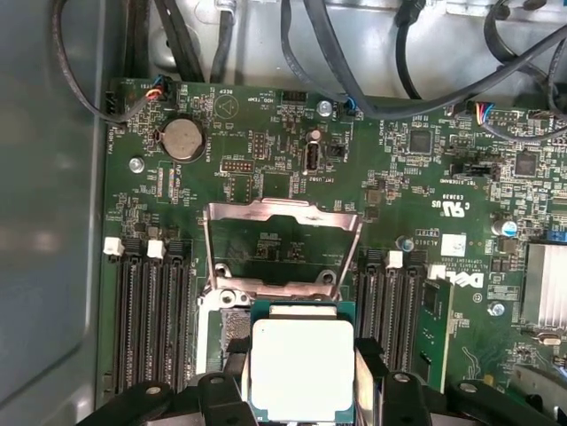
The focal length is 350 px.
**Tell me which of the green motherboard near (x=267, y=151) and point (x=45, y=89) sits nearer to the lens. Answer in JSON.**
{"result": "point (x=45, y=89)"}

**Is point (x=103, y=398) at less than 100 mm from the camera? Answer in JSON.**
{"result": false}

**How far off is point (x=515, y=396) from whoever took this picture (mm)? Answer in JSON.**
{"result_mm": 163}

